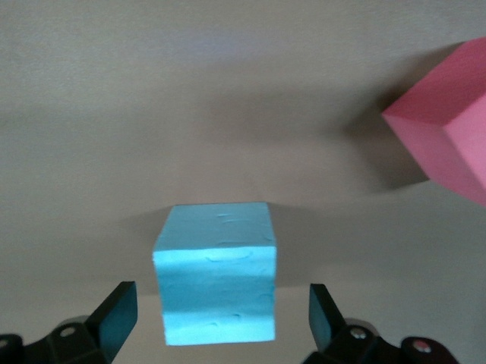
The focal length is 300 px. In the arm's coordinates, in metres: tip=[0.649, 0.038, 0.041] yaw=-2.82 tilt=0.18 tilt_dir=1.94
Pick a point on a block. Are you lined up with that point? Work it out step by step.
Block: pixel (216, 273)
Going straight down, the gripper lands at: (225, 290)
Offset right in the picture ≈ -0.003 m
Offset up in the picture ≈ 0.018 m
Picture right, in the arm's axes = (cos(yaw), sin(yaw)) = (cos(-2.82), sin(-2.82)) = (-0.949, -0.316)
Picture up, in the arm's axes = (-sin(yaw), cos(yaw)) = (0.316, -0.949)
Move = offset right × picture right + offset up × picture up = -0.003 × (-0.949, -0.316) + 0.018 × (0.316, -0.949) = (0.009, -0.016) m
New position = tip + move = (0.649, 0.038) + (0.009, -0.016) = (0.658, 0.022) m
Length of the move = √(0.009² + (-0.016)²) = 0.018 m
Lined up (within 0.02 m)? 0.018 < 0.02, so yes
